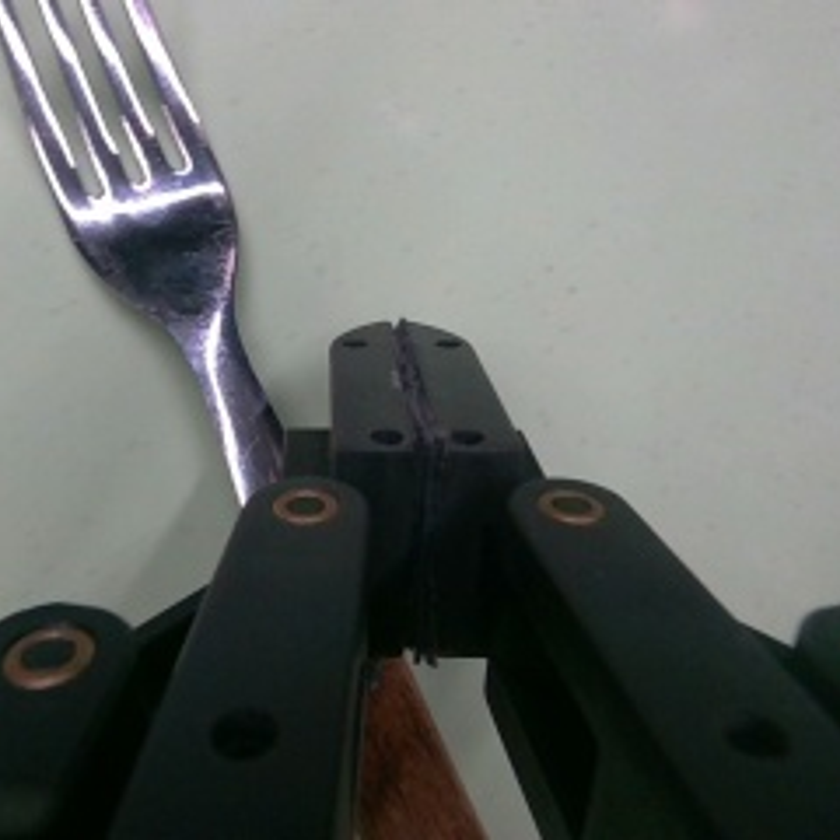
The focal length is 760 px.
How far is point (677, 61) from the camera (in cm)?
13.3
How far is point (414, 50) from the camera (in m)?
0.13
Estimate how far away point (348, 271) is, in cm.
11.6
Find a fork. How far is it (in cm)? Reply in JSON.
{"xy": [162, 225], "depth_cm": 11.4}
